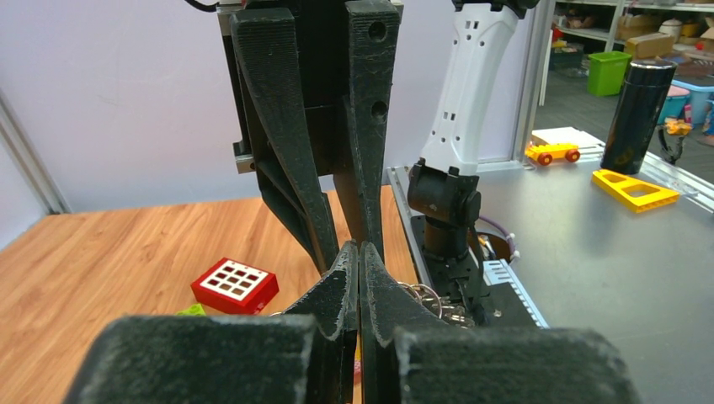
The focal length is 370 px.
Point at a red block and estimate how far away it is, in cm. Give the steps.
Pixel: (237, 288)
Edge pixels: (200, 277), (269, 300)
Size in the image = √((269 - 200)² + (300 - 277)²) = 73 px
True size ≈ 10.2 cm
Distance from the camera = focal length · true size / size in the image = 370 · 10.2 / 73 = 51.7 cm
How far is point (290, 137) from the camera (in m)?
0.150
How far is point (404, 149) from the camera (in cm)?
80.4
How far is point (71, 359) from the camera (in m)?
0.431
